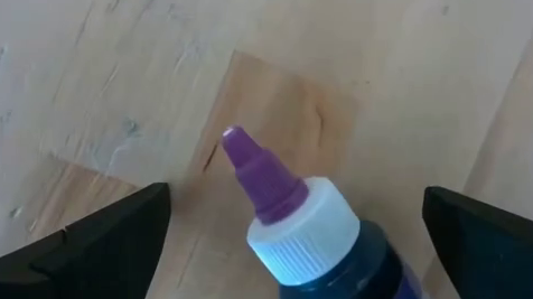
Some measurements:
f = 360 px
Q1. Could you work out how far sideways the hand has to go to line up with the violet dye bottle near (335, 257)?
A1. 0.6 cm to the right

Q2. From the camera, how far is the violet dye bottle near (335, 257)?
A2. Approx. 8.4 cm

